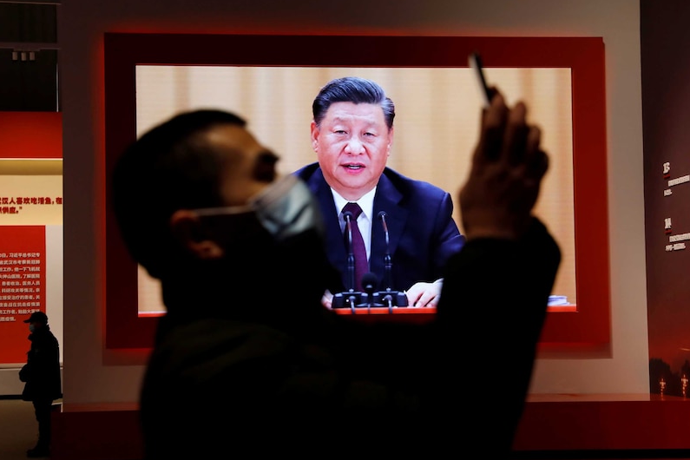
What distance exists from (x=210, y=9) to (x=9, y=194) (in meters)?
8.02

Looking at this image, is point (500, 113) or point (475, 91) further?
point (475, 91)

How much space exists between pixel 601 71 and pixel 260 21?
8.58 ft

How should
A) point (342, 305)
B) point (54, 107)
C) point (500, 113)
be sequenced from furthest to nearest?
point (54, 107)
point (342, 305)
point (500, 113)

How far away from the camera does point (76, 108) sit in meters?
6.67

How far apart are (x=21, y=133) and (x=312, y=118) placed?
25.3ft

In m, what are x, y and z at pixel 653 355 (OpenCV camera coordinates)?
(2.37, 0.96, 6.91)

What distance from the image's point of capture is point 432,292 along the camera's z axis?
6.44m

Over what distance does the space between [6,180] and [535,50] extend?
9.44 metres

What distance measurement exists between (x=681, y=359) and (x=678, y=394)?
29cm

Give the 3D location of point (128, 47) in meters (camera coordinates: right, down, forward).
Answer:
(-1.59, -1.34, 6.62)

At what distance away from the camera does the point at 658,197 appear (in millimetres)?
6839

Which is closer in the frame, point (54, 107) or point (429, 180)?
point (429, 180)

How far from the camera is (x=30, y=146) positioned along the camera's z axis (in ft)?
42.4

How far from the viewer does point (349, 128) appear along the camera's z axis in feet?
21.8

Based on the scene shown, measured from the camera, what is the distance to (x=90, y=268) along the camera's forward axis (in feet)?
21.8

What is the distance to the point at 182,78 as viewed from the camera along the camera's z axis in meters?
6.59

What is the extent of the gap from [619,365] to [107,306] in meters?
3.86

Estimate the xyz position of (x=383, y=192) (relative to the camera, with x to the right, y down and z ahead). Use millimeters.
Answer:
(281, -278, 6651)

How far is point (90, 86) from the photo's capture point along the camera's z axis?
6687mm

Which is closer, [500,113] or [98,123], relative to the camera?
[500,113]

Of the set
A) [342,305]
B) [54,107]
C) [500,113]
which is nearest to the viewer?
[500,113]

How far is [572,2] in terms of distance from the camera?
22.9 ft
